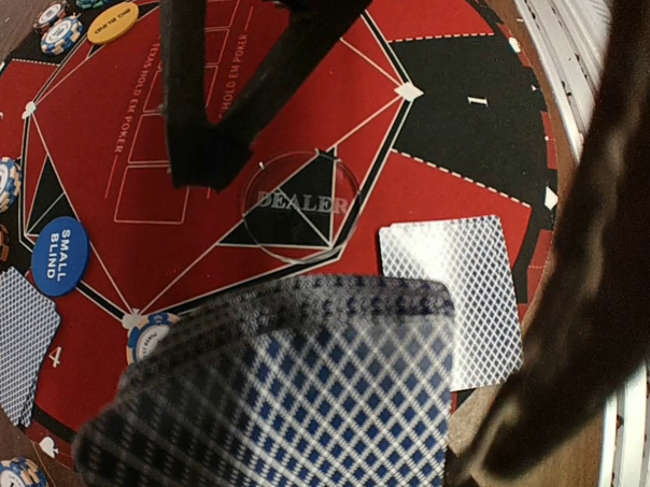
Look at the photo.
the spot at 567,105 depth estimate:
20.7 centimeters
the spot at 174,134 depth estimate:
7.9 centimeters
the spot at 552,53 depth estimate:
22.1 centimeters
the spot at 301,25 depth estimate:
9.1 centimeters
